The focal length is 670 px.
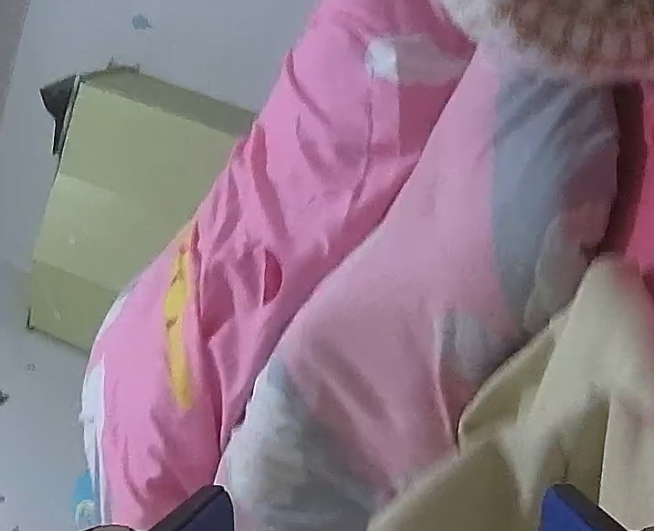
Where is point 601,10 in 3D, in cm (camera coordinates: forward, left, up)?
(21.3, -9.2, 9.1)

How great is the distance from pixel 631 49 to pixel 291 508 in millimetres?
443

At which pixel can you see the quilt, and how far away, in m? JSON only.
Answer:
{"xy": [341, 294], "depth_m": 0.459}

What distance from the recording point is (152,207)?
7.590 feet

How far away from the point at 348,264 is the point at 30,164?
8.713ft

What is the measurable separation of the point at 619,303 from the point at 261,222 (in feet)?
1.152

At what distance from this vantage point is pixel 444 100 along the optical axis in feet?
1.769

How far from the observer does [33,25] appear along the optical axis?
2.533 m

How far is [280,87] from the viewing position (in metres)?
0.639

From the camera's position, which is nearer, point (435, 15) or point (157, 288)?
point (435, 15)

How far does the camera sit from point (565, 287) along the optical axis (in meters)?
0.361

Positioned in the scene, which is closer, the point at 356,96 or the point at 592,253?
the point at 592,253

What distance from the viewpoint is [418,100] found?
53.8cm

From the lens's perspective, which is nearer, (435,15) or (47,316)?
(435,15)

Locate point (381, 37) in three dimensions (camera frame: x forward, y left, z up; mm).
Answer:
(551, -43, 192)

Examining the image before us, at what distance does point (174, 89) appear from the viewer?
249.9 centimetres

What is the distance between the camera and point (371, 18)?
0.559m

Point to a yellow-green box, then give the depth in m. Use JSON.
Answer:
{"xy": [121, 203], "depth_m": 2.322}

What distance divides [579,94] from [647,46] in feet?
0.648
